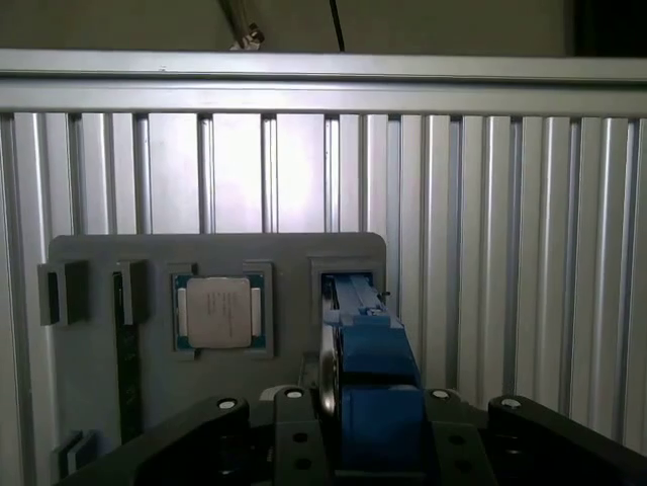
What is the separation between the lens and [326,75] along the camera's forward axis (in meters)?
0.244

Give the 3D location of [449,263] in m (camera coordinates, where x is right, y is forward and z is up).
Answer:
(0.081, 0.260, -0.010)

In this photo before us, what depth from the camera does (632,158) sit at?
0.263m

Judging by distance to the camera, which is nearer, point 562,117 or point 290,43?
point 562,117

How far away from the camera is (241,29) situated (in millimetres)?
889

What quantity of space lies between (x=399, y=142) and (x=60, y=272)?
21.3cm

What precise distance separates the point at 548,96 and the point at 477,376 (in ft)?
0.618

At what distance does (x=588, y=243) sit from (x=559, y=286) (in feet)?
0.113

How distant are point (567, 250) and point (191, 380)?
258mm

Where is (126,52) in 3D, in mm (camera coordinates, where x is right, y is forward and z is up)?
(-118, 236, 117)

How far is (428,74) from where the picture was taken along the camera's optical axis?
0.248 metres

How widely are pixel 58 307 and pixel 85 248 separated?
3.6 centimetres

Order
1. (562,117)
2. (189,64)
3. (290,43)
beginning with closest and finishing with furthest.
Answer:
(189,64)
(562,117)
(290,43)

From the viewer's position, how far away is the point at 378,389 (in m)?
0.105

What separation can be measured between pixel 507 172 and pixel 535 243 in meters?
0.050

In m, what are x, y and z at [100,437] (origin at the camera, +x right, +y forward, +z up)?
(-0.141, 0.249, -0.119)

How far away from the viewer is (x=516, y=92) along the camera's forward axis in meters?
0.255

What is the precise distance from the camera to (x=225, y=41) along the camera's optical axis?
0.936m

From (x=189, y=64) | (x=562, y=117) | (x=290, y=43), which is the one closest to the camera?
(x=189, y=64)

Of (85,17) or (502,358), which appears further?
(85,17)

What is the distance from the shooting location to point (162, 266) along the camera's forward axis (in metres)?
0.238

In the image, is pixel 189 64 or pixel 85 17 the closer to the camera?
pixel 189 64

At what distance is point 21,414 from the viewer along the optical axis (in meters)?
0.252
